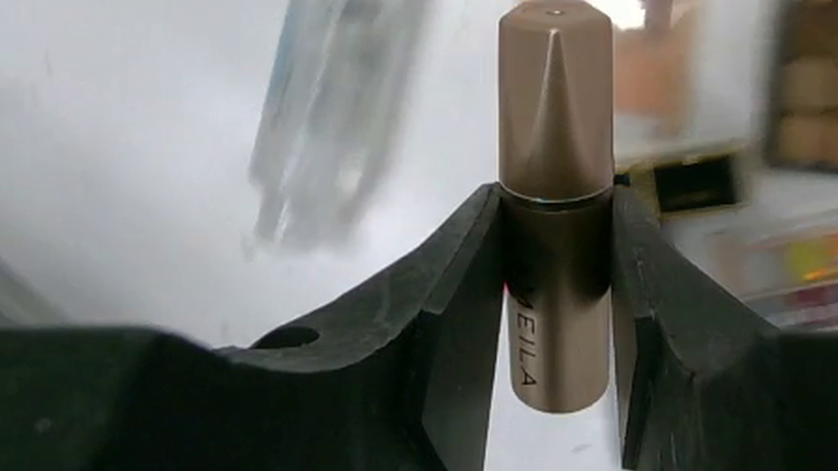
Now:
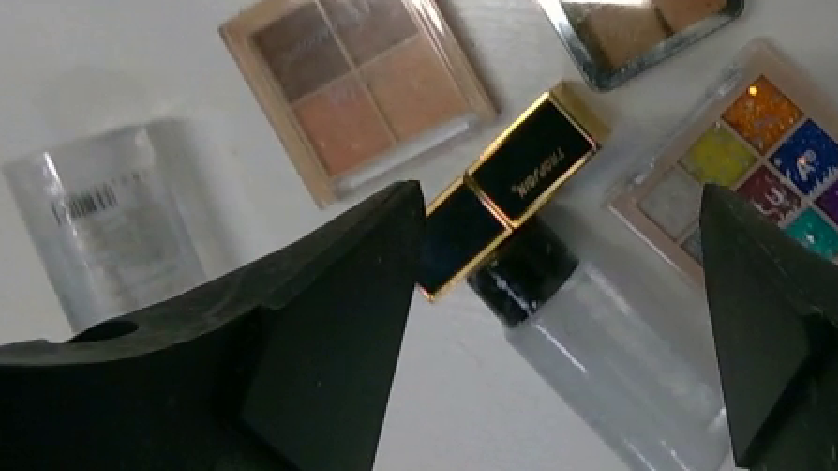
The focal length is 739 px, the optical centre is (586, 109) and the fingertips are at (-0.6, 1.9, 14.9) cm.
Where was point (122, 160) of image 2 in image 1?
out of view
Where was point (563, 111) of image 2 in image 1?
[732, 167]
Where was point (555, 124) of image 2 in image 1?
[726, 173]
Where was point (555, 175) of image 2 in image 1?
[695, 205]
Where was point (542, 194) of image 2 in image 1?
[678, 211]
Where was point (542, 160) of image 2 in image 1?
[695, 190]
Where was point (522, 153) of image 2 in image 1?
[686, 177]
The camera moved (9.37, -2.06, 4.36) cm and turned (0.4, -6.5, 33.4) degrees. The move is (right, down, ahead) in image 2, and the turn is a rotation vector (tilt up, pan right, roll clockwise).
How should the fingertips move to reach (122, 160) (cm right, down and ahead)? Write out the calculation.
Same point in image 1: out of view, so can't triangulate
Depth ≈ 23.0 cm
Right of the camera ≈ -14.6 cm
Down from the camera ≈ 1.6 cm
From the fingertips = (right, down, depth) − fingertips = (-14.6, 1.6, 23.0) − (-0.6, 1.9, 14.9) = (-14.0, -0.3, 8.1) cm
Between the fingers? no
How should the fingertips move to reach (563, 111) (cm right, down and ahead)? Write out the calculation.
Same point in image 1: (732, 167)
Lens distortion: small
With the camera's turn undone = (732, 167) rotated by (-0.4, 6.5, -33.4) degrees = (827, 57)
Parallax in x = 827 − 563 = 264 px
Pixels from centre = 827 − 586 = 241 px
Depth = (focal length × move right − pixels from centre × move ahead) ÷ parallax = (739 × 9.37 − 241 × 4.36) ÷ 264 = (6924.43 − 1050.76) ÷ 264 = 5873.67 ÷ 264 = 22.2 cm
Right of the camera = (x − centre x) × depth ÷ focal length = (563 − 586) × 22.2 ÷ 739 = -0.7 cm
Down from the camera = (y − centre y) × depth ÷ focal length = (111 − 109) × 22.2 ÷ 739 = 0.1 cm
From the fingertips = (right, down, depth) − fingertips = (-0.7, 0.1, 22.2) − (-0.6, 1.9, 14.9) = (-0.1, -1.8, 7.3) cm
Between the fingers? no
